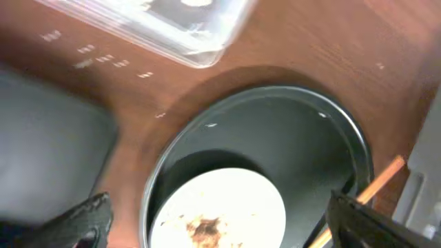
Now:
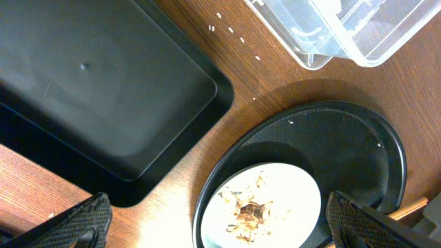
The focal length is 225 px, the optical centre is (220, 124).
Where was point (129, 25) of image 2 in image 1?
out of view
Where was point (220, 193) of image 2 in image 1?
[163, 222]
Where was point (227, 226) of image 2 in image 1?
out of view
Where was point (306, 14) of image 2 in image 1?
[176, 15]
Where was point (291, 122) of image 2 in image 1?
[211, 125]
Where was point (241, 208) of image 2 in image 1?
[195, 229]
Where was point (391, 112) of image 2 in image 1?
[320, 78]
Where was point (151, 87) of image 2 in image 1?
[44, 142]
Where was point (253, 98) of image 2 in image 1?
[160, 116]
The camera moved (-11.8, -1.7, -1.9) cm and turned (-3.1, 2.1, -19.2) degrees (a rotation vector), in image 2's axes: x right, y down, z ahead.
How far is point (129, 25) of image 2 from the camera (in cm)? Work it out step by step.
In image 1: out of view, so can't triangulate
Depth ~ 22.9 cm
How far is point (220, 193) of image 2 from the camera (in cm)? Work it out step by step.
In image 1: (163, 222)
Lens distortion: small
Without the rotation = (163, 222) rotated by (3.1, -2.1, 19.2) degrees = (128, 184)
Parallax in x = 128 - 220 = -92 px
Pixels from centre = 128 - 220 = -92 px
Depth = (focal length * move right - pixels from centre * move ahead) / parallax = (225 * (-11.8) - (-92) * (-1.9)) / (-92) = (-2655 - 174.8) / (-92) = -2829.8 / (-92) = 30.8 cm
